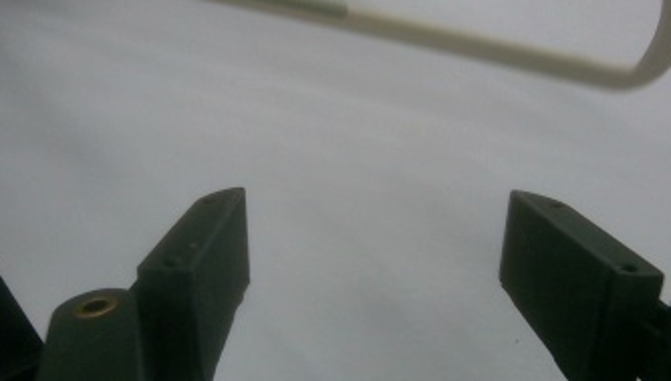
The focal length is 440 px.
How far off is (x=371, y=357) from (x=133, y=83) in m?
0.217

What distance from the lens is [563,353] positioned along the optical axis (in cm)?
8.0

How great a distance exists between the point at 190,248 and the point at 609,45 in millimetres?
361

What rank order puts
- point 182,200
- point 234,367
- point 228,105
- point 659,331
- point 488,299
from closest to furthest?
point 659,331, point 234,367, point 488,299, point 182,200, point 228,105

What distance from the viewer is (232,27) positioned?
312 mm

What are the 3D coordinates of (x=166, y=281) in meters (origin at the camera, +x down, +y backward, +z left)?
(0.014, -0.068, 0.026)

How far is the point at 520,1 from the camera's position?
0.350m

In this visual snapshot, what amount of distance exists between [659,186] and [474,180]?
11.1 centimetres

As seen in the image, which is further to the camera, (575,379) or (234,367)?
(234,367)

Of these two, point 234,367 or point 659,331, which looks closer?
point 659,331

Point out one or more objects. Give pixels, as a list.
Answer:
- hanger [667, 45]

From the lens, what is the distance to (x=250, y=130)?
260 millimetres

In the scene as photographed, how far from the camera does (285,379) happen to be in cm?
18.6

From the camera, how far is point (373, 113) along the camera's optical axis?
272 mm

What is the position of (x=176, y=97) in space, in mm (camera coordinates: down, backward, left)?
(-58, -271, 99)

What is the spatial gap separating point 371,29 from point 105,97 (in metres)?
0.184

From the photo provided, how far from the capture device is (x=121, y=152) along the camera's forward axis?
24.6cm

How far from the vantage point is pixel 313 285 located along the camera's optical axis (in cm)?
21.0
